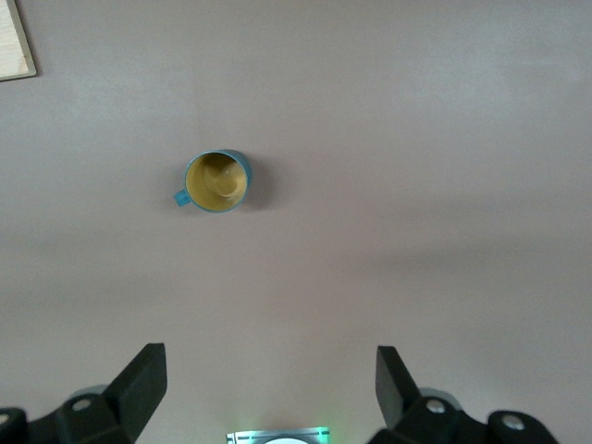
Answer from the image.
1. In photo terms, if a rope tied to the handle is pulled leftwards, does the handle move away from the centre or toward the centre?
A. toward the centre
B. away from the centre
B
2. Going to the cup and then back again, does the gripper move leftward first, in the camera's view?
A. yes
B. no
A
